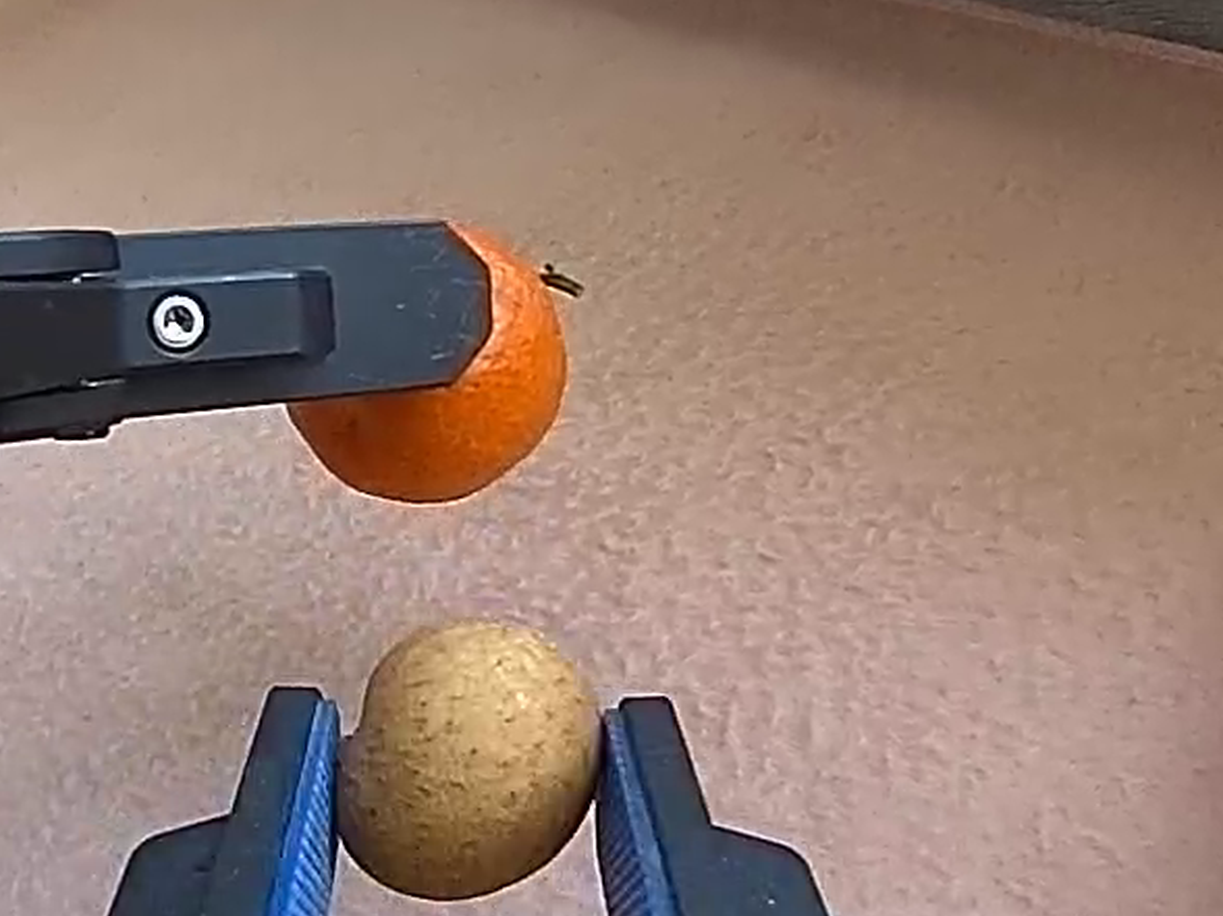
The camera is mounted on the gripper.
<question>Between saying the tan cloth seen at [1003, 366] is on the photo's right and saying it is on the photo's left, which is the mistake, the second or the first?</question>
<answer>the second</answer>
<question>For someone standing in front of the camera and facing it, is the tan cloth seen at [1003, 366] to their right or left?</question>
<answer>left</answer>
